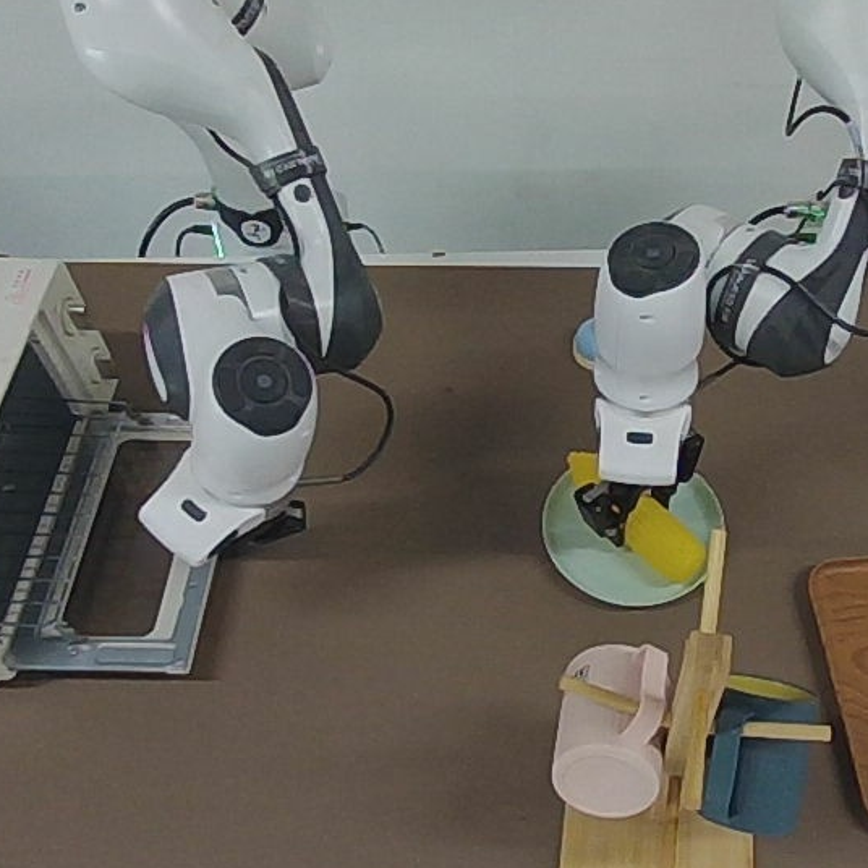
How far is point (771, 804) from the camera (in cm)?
68.7
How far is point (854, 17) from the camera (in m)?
0.750
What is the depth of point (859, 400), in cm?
113.2
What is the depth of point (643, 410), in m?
0.811
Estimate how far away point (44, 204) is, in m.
1.898
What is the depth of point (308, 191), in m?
0.783
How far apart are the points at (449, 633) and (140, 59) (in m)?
0.547
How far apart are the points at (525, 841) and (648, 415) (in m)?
0.375
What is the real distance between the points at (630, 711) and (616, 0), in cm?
131.4
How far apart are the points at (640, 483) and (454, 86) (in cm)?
116.3
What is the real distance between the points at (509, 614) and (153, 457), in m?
0.420
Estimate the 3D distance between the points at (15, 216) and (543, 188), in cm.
101.5
